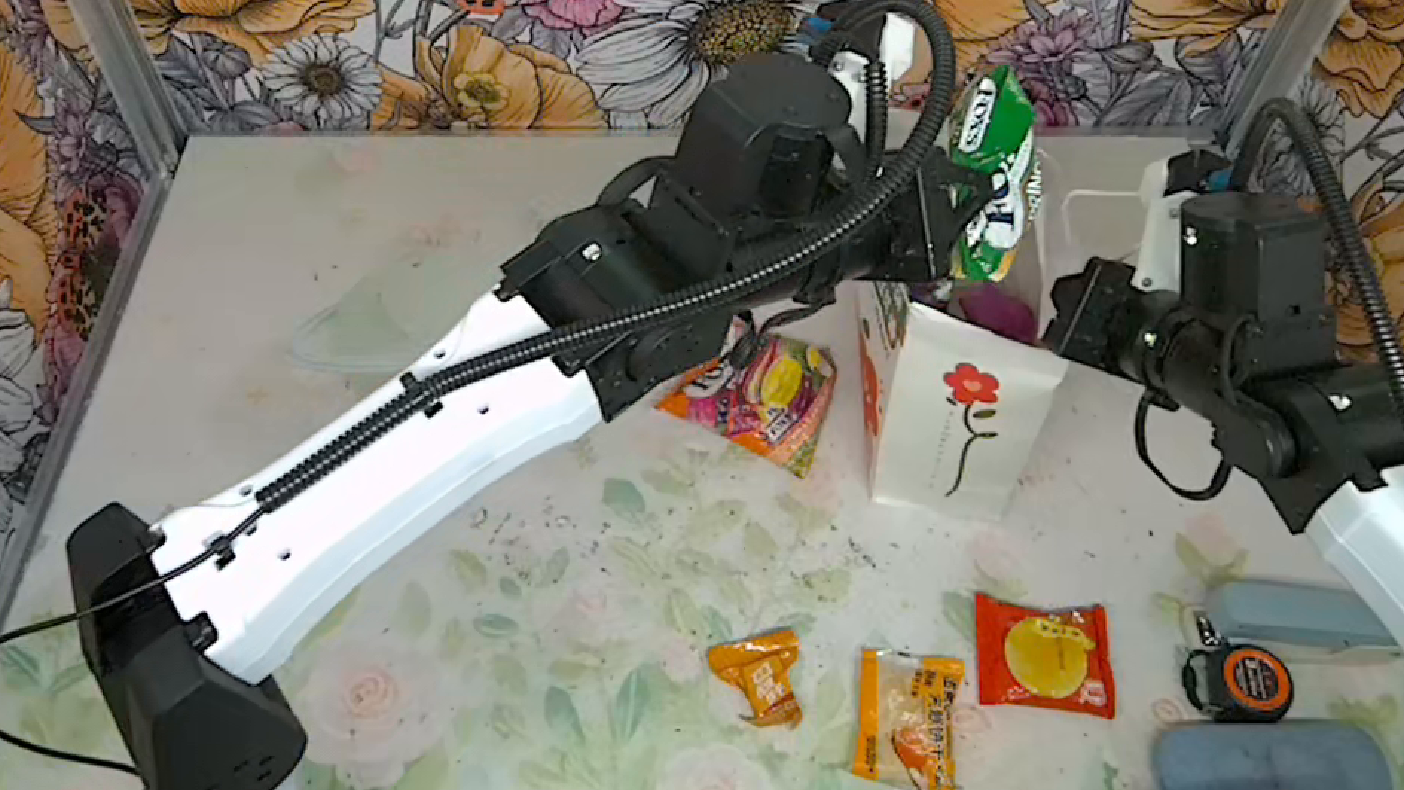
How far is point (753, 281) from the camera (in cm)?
44.0
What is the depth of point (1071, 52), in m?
1.20
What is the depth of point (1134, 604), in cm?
91.4
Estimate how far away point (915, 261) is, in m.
0.57
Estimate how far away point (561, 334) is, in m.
0.47
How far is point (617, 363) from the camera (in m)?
0.47
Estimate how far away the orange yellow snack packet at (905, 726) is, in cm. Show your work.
Edges: (850, 725), (960, 728)
Real span: about 7.9 cm
Span in pixels = sqrt((960 - 850)^2 + (728 - 725)^2) = 110 px
Focal length: about 1130 px
Depth = focal length * real span / span in pixels = 1130 * 7.9 / 110 = 81.2 cm
